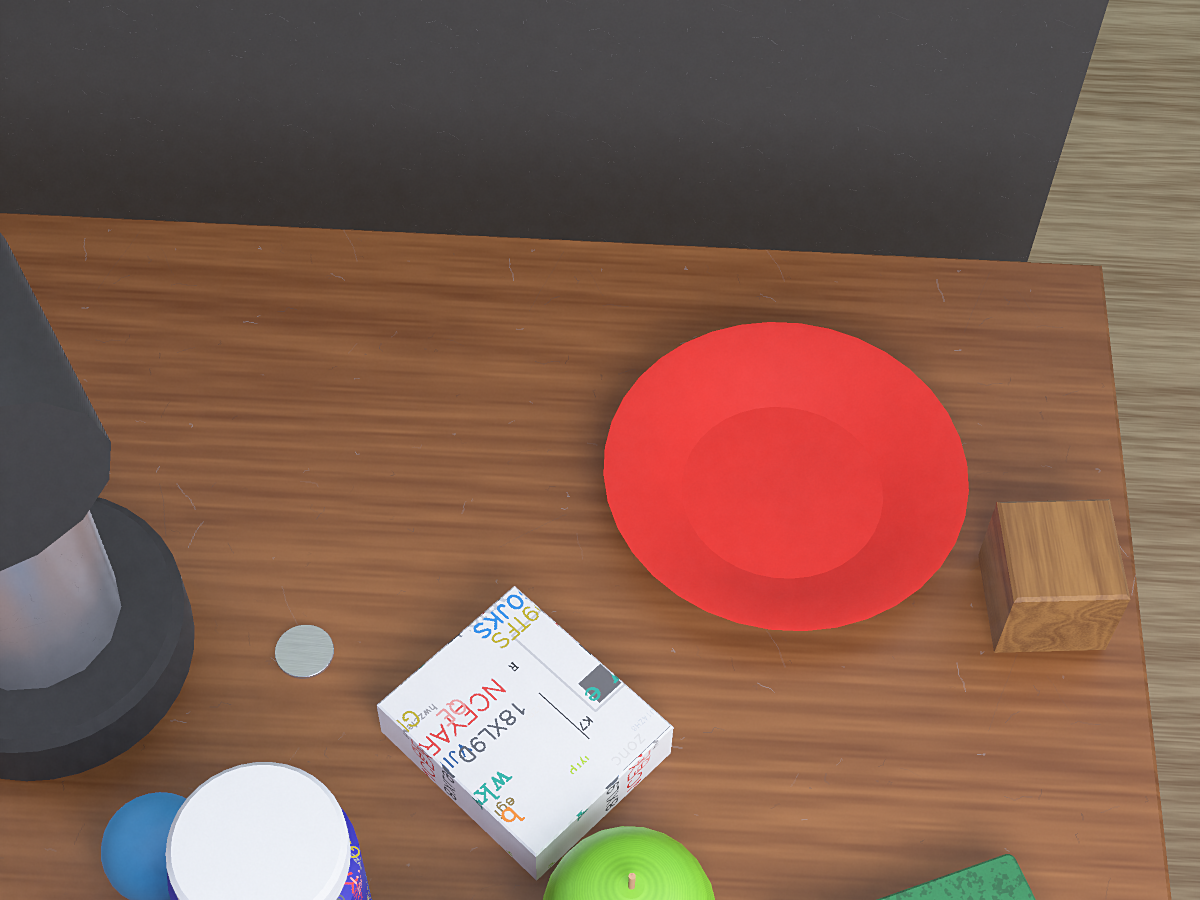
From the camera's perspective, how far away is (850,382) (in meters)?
0.90

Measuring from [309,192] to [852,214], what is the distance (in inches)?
12.48

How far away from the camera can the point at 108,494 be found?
0.87m

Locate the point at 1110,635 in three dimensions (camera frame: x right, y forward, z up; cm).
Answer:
(21.1, 82.6, -7.7)

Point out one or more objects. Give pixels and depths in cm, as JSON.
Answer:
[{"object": "plate", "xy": [786, 476], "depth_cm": 87.8}, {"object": "block", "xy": [1053, 576], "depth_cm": 80.3}]

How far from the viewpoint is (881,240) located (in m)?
1.18

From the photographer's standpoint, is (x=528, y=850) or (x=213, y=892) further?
(x=528, y=850)

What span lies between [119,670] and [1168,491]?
3.560 feet

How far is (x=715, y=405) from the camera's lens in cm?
89.4

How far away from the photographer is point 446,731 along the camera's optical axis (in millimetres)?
785

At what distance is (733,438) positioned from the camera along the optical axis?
2.916 ft

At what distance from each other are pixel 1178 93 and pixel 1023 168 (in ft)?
2.79

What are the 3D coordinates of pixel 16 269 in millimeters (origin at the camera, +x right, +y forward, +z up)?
(-200, 685, 62)

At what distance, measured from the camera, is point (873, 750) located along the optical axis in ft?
2.67

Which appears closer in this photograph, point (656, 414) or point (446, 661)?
point (446, 661)

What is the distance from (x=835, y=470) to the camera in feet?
2.89

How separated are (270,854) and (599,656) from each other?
216mm

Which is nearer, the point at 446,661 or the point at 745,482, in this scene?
the point at 446,661
